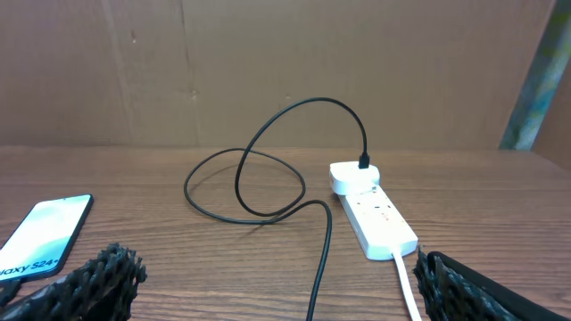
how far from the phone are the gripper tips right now 0.382 m, roughly.
